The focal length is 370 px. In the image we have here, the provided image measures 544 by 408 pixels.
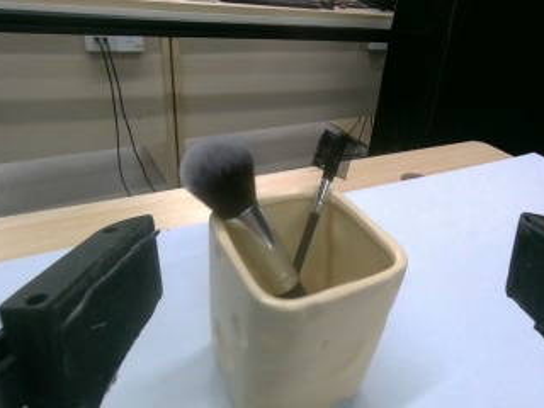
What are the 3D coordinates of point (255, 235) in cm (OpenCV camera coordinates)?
(-0.8, 1.6, 18.8)

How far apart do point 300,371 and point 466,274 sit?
0.23 m

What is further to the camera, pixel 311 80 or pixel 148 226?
pixel 311 80

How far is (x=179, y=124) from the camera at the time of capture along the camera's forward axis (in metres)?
1.47

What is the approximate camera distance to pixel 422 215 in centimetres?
40.5

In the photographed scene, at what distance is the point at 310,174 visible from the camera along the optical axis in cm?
50.3

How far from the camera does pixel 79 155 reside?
1.36m

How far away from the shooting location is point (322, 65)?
1.62 m

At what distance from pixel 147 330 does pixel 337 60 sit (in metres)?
1.61

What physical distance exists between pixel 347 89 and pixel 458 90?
0.58 metres

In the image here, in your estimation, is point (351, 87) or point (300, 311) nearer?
point (300, 311)

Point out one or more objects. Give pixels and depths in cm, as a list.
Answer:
- holder (301, 313): 14.6 cm
- slimmer brush (327, 157): 21.3 cm
- powder brush (218, 179): 16.8 cm

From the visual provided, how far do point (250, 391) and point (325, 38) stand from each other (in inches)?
43.98

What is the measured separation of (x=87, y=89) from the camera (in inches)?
48.12

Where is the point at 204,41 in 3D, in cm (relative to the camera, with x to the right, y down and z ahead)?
(-23.9, -58.5, 134.4)

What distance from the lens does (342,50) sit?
1624mm

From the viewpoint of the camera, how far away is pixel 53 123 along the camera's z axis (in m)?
1.23
